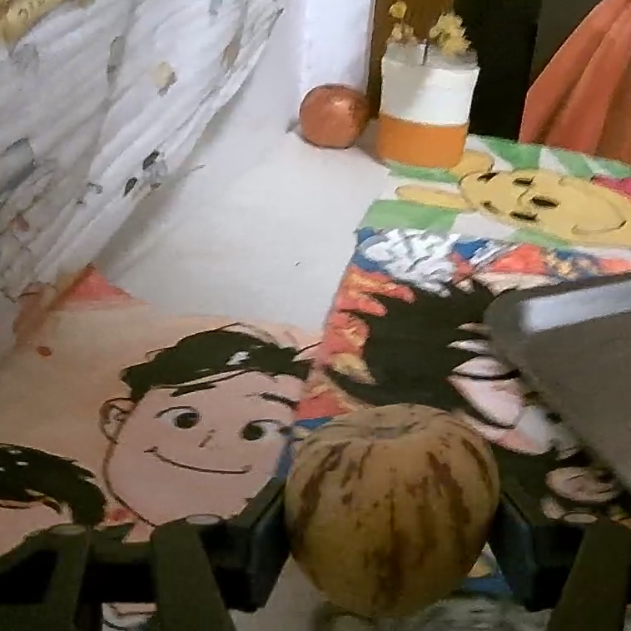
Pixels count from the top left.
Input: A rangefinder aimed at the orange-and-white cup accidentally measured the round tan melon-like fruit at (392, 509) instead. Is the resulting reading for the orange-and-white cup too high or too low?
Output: too low
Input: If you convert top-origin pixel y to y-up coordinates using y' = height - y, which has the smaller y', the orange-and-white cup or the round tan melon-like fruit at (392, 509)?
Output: the round tan melon-like fruit
